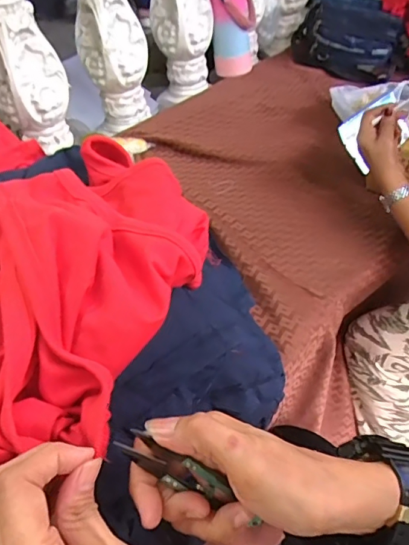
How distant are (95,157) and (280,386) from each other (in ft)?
0.945

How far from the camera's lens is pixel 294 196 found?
0.834 meters

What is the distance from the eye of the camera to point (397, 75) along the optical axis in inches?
43.13

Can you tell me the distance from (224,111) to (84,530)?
0.983 metres

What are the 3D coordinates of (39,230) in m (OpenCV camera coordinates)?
(-0.108, -0.027, 0.306)

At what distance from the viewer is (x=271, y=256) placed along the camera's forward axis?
73.4 cm

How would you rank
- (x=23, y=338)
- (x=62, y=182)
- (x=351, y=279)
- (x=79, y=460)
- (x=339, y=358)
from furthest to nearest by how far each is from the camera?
(x=339, y=358), (x=351, y=279), (x=62, y=182), (x=23, y=338), (x=79, y=460)

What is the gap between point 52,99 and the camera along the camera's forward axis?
87.4 cm

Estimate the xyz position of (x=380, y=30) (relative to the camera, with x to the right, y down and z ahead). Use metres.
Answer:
(0.410, -0.562, 1.065)

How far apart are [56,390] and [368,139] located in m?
0.586

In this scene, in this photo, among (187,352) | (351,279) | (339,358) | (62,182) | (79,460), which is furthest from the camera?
(339,358)

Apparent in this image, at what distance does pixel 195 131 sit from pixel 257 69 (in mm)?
297

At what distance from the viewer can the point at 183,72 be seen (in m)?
1.116

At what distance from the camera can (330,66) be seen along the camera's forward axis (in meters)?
1.127

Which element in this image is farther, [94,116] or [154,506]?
[94,116]

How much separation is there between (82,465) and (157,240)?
16.6cm

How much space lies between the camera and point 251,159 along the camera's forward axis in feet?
3.010

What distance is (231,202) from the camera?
0.848 meters

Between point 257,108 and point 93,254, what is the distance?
34.16 inches

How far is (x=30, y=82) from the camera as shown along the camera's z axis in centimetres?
84.2

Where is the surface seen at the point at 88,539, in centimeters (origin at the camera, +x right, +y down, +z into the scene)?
(-5.7, 13.3, 23.0)
